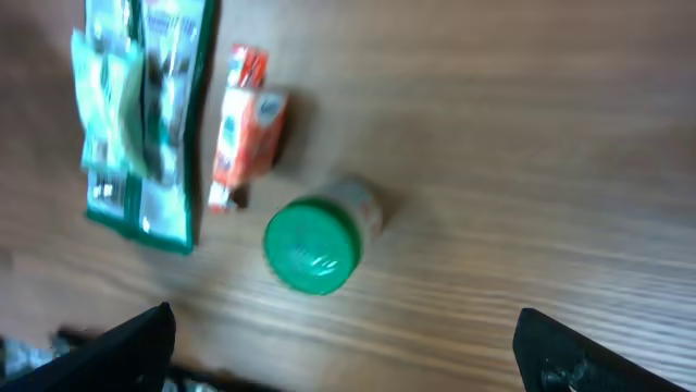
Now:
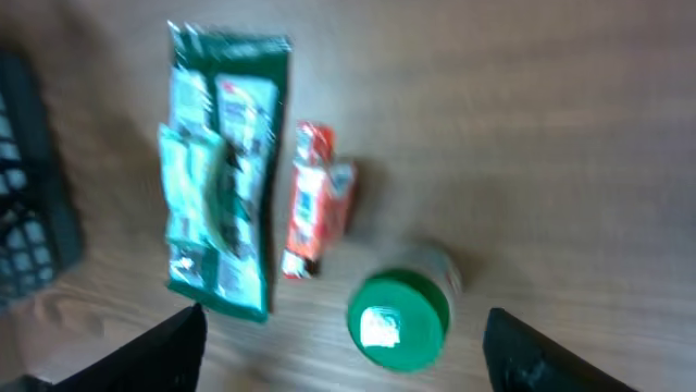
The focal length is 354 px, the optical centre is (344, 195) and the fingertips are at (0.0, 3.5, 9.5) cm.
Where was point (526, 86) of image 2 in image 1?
[456, 27]
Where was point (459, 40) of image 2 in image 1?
out of view
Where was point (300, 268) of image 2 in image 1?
[226, 198]
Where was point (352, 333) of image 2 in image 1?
[267, 258]
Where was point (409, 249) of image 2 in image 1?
[332, 183]
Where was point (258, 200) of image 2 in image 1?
[184, 125]
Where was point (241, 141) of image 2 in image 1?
[168, 58]
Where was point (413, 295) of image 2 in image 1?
[325, 221]
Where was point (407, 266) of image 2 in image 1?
[325, 196]
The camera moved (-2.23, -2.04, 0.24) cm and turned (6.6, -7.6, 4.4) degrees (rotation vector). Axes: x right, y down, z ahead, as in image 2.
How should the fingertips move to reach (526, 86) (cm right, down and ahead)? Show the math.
In image 1: (456, 27)
Lens distortion: small
With the camera's turn undone = (456, 27) rotated by (-6.6, 7.6, -4.4) degrees = (491, 58)
Disparity in x = 491 - 526 = -35 px
Pixels from centre = 491 - 344 = 147 px
Depth = (focal length × move right - pixels from centre × move ahead) / disparity = (354 × (-2.23) - 147 × 0.24) / (-35) = (-789.42 - 35.28) / (-35) = -824.7 / (-35) = 23.6 cm
Right of the camera = (x - centre x) × depth / focal length = (526 - 344) × 23.6 / 354 = 12.1 cm
Down from the camera = (y - centre y) × depth / focal length = (86 - 195) × 23.6 / 354 = -7.3 cm
From the fingertips = (right, down, depth) - fingertips = (12.1, -7.3, 23.6) - (0.0, 3.5, 9.5) = (12.1, -10.8, 14.1) cm
Is that point where the fingertips would close? no
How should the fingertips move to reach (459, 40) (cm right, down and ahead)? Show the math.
In image 1: out of view, so can't triangulate
Estimated depth ≈ 25.0 cm
Right of the camera = (x - centre x) × depth / focal length = (459 - 344) × 25.0 / 354 = 8.1 cm
Down from the camera = (y - centre y) × depth / focal length = (40 - 195) × 25.0 / 354 = -10.9 cm
From the fingertips = (right, down, depth) - fingertips = (8.1, -10.9, 25.0) - (0.0, 3.5, 9.5) = (8.1, -14.4, 15.5) cm
Is that point where the fingertips would close? no
